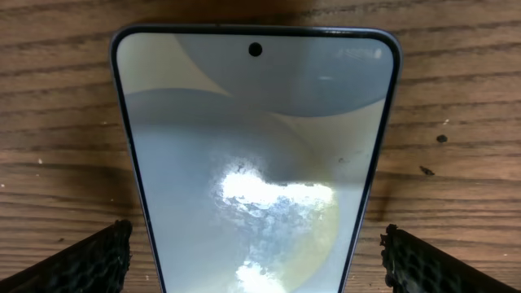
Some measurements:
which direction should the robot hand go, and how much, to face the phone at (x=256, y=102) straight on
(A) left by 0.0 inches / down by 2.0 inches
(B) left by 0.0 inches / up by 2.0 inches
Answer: (B) left by 0.0 inches / up by 2.0 inches
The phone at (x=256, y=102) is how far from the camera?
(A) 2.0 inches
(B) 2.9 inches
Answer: (B) 2.9 inches
